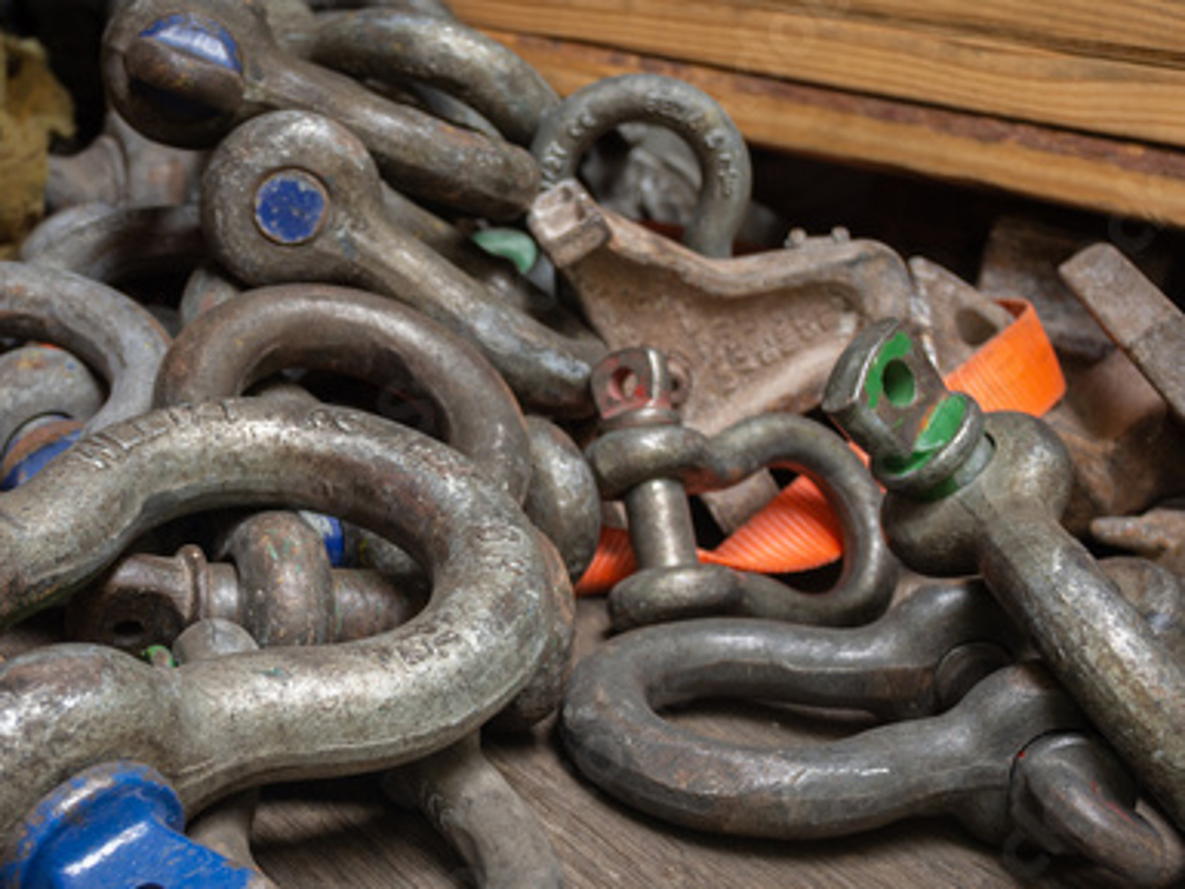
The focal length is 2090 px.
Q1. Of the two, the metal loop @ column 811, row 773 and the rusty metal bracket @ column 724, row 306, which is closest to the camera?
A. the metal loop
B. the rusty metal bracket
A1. A. the metal loop

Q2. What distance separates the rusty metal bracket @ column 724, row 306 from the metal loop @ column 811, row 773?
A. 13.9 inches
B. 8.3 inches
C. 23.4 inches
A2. B. 8.3 inches

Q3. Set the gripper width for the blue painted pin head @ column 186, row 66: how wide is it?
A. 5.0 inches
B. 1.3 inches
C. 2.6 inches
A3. B. 1.3 inches

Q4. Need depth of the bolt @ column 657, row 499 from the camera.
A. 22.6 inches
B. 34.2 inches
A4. A. 22.6 inches

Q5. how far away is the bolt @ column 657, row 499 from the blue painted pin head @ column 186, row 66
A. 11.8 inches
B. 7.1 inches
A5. B. 7.1 inches

